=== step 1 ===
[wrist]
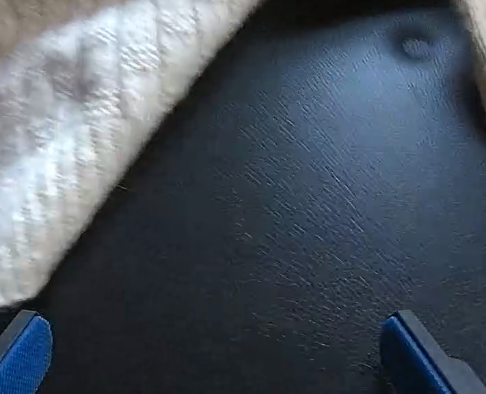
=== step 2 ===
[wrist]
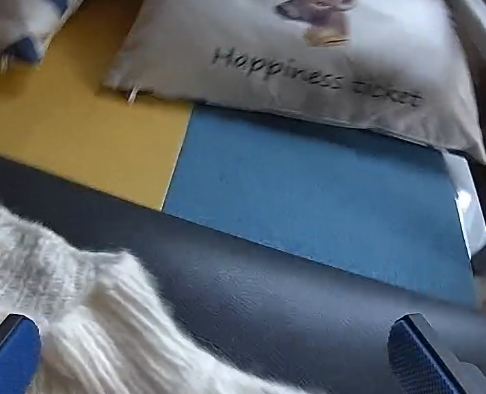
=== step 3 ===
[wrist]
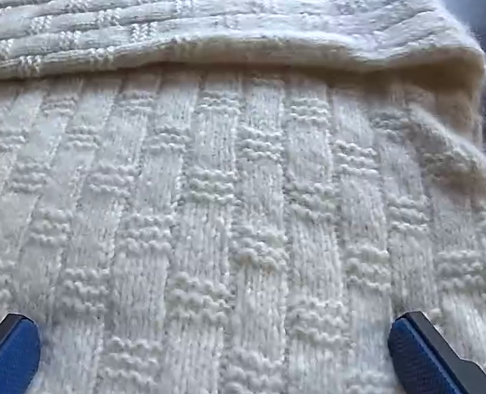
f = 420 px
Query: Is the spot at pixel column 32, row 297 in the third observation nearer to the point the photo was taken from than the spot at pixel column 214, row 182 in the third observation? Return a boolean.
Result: true
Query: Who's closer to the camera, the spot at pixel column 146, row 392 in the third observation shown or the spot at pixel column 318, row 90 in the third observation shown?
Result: the spot at pixel column 146, row 392 in the third observation shown
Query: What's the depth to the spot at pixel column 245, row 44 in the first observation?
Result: 7.7 inches
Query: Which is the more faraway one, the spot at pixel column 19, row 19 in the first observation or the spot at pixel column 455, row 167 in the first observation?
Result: the spot at pixel column 19, row 19 in the first observation
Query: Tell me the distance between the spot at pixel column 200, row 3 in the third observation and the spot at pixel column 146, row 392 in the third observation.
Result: 6.4 inches
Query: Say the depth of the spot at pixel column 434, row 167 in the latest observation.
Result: 5.2 inches
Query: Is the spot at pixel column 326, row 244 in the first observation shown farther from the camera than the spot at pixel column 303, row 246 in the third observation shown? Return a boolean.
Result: true
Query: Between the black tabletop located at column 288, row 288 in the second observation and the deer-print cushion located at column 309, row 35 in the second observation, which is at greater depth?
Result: the deer-print cushion
